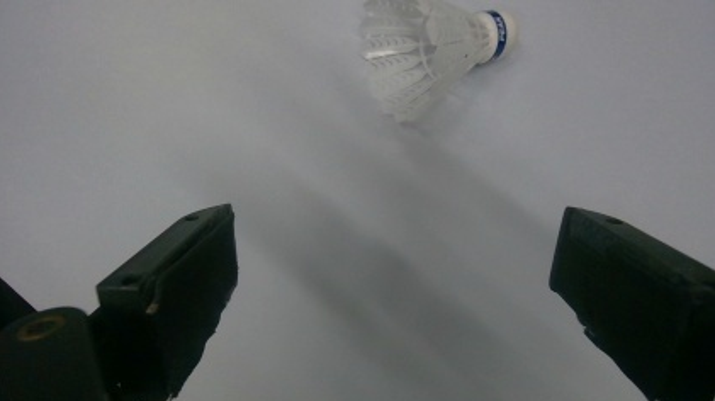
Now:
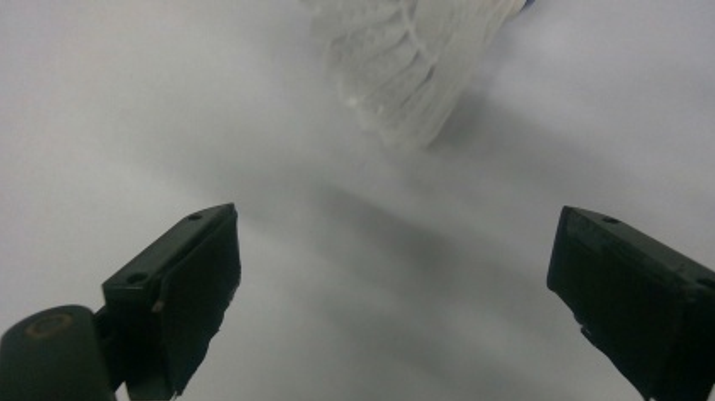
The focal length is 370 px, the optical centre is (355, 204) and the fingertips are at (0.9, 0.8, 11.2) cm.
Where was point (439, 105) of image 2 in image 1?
[430, 97]
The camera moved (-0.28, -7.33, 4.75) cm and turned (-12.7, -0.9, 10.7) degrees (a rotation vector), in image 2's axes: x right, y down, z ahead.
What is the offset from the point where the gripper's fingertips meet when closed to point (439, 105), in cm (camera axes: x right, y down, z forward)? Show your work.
In image 1: (430, 97)
Lens distortion: small
Without the rotation = (430, 97) rotated by (12.7, 0.9, -10.7) degrees = (412, -14)
Shift in y = -14 − 105 = -119 px
Pixels from centre = -14 − 204 = -218 px
Depth = (focal length × move down − pixels from centre × move ahead) / shift = (370 × (-7.33) − (-218) × 4.75) / (-119) = (-2712.1 − (-1035.5)) / (-119) = -1676.6 / (-119) = 14.1 cm
Right of the camera = (x − centre x) × depth / focal length = (439 − 355) × 14.1 / 370 = 3.2 cm
Down from the camera = (y − centre y) × depth / focal length = (105 − 204) × 14.1 / 370 = -3.8 cm
From the fingertips = (right, down, depth) − fingertips = (3.2, -3.8, 14.1) − (0.9, 0.8, 11.2) = (2.3, -4.6, 2.9) cm
Between the fingers? no
